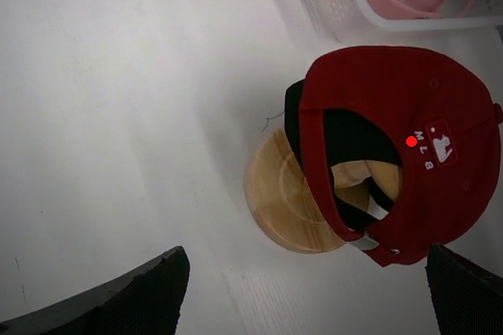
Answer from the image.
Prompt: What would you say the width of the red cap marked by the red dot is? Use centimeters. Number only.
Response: 15.2

